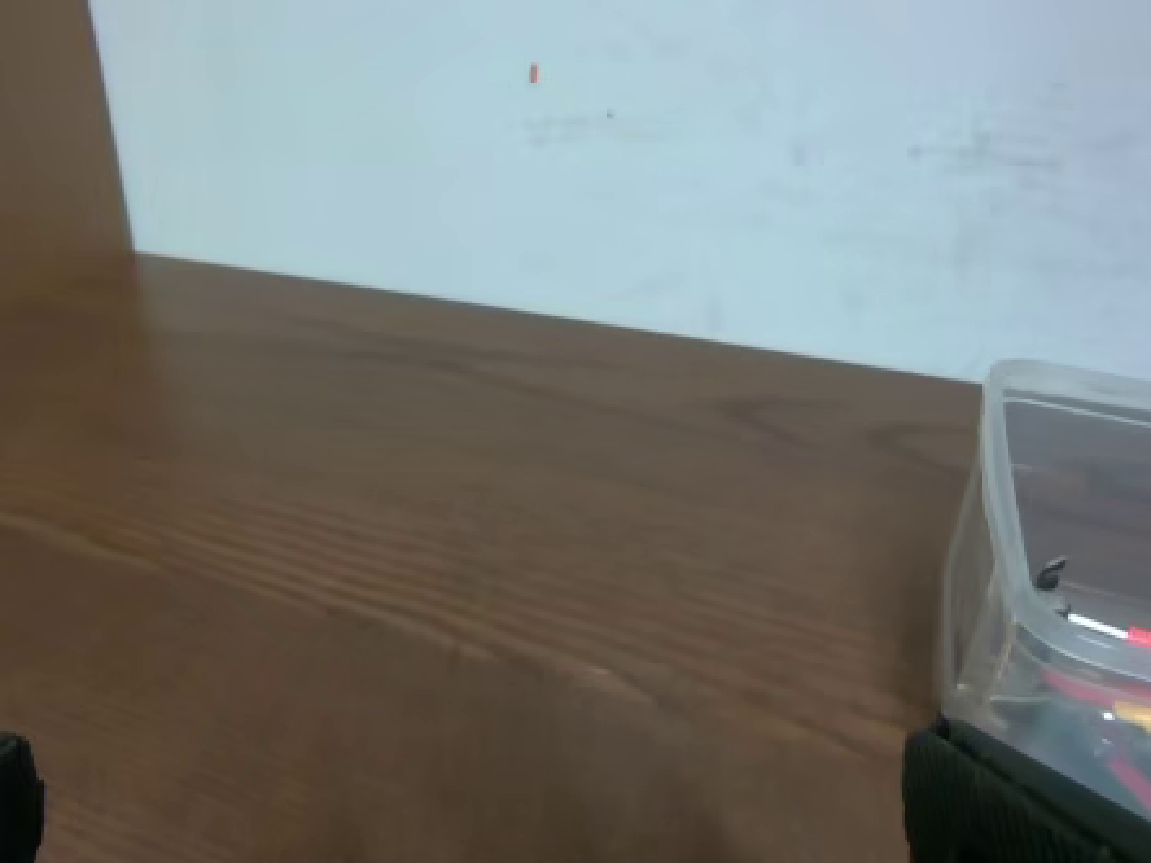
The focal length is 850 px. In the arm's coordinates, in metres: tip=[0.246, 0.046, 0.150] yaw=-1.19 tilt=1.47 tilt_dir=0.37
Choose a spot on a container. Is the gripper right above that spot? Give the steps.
Container: pixel (1134, 558)
Where the gripper would land: below the image
Offset right in the image ≈ 0.289 m
Offset up in the image ≈ 0.229 m
Image right, in the arm's axes = (cos(yaw), sin(yaw)) = (cos(-1.19), sin(-1.19)) = (0.372, -0.928)
Image up, in the arm's axes = (-sin(yaw), cos(yaw)) = (0.928, 0.372)
Move = offset right × image right + offset up × image up = 0.289 × (0.372, -0.928) + 0.229 × (0.928, 0.372) = (0.320, -0.183) m
New position = tip + move = (0.246, 0.046) + (0.320, -0.183) = (0.566, -0.137) m
Distance to move = √(0.320² + (-0.183)²) = 0.369 m
Lined up (within 0.02 m)? 0.369 ≥ 0.02, so no
